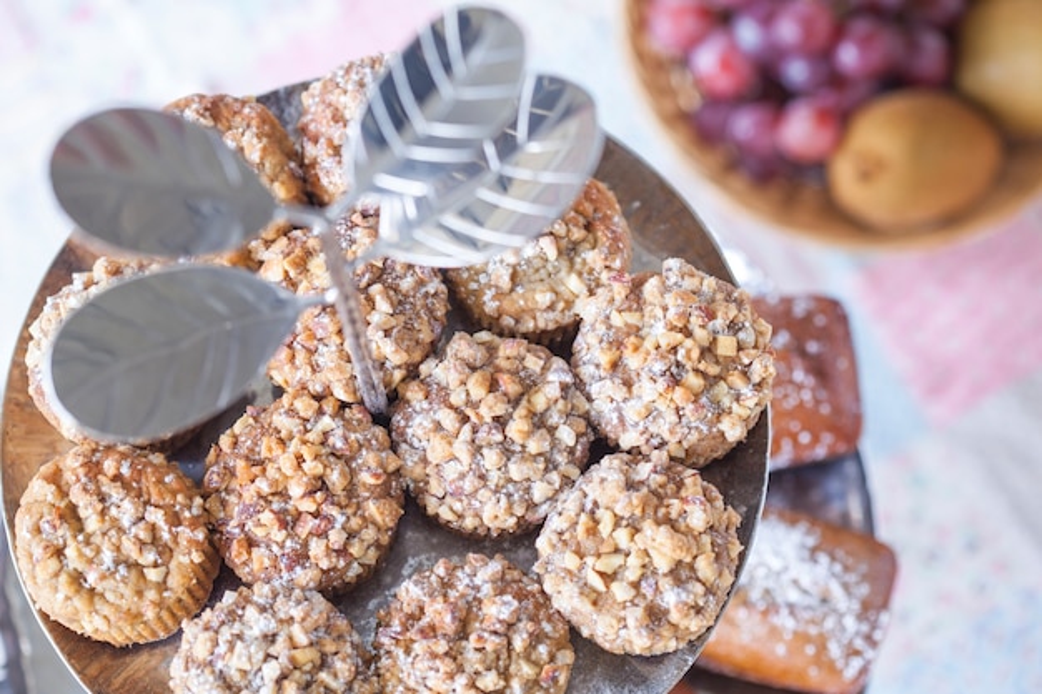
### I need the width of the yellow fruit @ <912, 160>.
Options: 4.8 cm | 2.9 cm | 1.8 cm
4.8 cm

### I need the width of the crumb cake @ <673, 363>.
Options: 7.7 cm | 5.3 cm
7.7 cm

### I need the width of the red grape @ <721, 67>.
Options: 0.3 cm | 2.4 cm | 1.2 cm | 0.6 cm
2.4 cm

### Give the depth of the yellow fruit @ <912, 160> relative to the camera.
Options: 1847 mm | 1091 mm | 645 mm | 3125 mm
645 mm

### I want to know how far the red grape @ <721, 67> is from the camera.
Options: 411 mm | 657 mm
657 mm

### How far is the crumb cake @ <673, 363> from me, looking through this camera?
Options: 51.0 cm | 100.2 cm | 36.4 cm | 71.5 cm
71.5 cm

